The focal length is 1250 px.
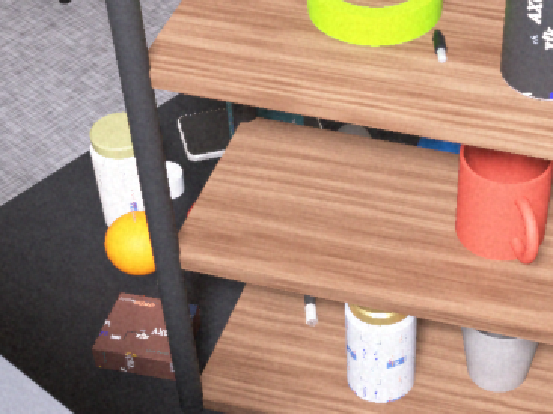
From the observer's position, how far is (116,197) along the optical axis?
4.141ft

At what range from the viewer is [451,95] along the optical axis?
0.843 meters

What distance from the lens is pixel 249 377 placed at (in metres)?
1.138

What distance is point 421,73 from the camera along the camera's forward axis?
863 millimetres

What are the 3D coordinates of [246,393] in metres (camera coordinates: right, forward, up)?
(-0.027, 1.125, -0.167)

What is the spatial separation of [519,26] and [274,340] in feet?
1.525

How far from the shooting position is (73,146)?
2.650 metres

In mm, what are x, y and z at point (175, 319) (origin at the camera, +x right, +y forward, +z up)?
(-83, 1041, -93)

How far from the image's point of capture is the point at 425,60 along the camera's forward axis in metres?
0.873

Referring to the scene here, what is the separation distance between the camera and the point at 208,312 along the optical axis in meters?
1.219

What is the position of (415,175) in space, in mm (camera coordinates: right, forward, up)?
(117, 1057, 27)

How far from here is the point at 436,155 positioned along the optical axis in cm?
107.4

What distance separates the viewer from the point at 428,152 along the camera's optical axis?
1.077 metres
